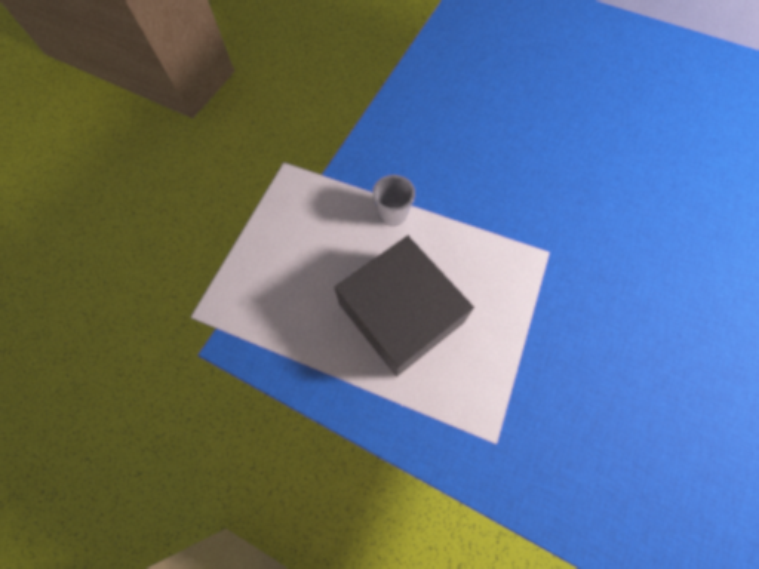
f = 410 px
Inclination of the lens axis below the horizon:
68 degrees
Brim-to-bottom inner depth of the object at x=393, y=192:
4.9 cm
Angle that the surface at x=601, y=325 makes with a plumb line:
90 degrees
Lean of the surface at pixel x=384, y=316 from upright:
90 degrees
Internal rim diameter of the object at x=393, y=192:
4.9 cm
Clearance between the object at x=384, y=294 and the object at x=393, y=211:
4.4 cm
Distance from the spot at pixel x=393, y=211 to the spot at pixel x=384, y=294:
12.3 cm
